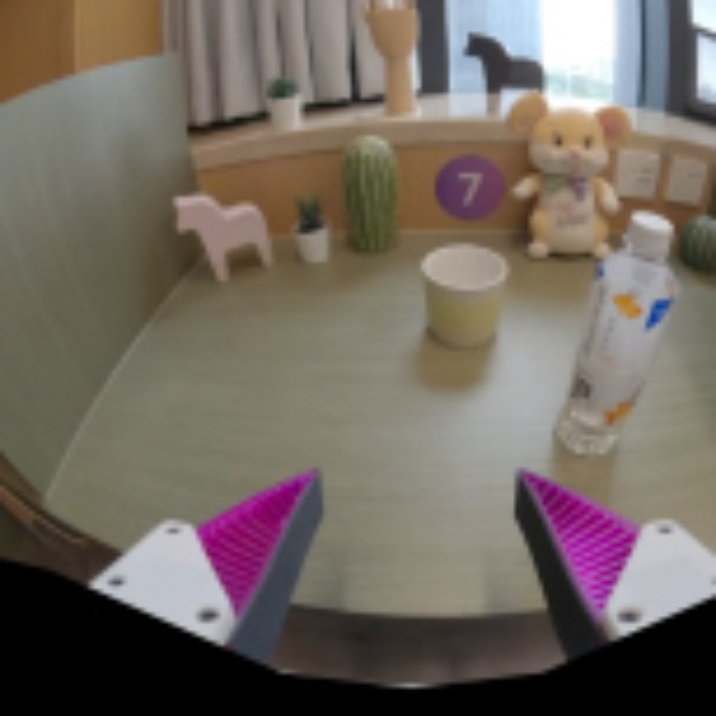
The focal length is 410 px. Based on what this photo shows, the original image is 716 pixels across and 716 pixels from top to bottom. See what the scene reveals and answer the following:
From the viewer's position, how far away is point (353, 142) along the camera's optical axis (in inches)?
21.55

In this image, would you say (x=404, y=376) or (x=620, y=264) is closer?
(x=620, y=264)

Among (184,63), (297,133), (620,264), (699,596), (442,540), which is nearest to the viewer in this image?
(699,596)

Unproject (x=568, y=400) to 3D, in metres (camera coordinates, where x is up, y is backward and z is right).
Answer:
(-0.039, -0.309, 0.174)

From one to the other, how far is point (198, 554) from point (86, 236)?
19.68 inches

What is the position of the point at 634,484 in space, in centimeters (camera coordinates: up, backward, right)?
(-11.8, -28.5, 23.4)

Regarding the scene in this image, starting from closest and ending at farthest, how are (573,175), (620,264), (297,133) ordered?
(620,264)
(573,175)
(297,133)

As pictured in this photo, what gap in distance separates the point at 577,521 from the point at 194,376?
18.09 inches

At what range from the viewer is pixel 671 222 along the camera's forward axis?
572mm

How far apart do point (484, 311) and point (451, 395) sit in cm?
9.6

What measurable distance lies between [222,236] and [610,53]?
4.082 feet

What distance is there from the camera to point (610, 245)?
0.591m

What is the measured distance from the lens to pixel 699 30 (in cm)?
56.0

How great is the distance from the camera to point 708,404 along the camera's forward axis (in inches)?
12.54

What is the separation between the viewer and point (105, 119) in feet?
1.329

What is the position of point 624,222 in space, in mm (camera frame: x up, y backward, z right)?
(240, -599, 480)

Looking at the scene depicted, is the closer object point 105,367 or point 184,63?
point 105,367

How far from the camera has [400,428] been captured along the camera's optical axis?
15.04 inches

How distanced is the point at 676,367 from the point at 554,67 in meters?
1.044

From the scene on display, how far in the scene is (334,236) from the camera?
2.350 ft

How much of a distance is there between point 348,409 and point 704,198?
0.746 metres

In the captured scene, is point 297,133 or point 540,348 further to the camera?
point 297,133

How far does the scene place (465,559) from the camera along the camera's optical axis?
275 millimetres
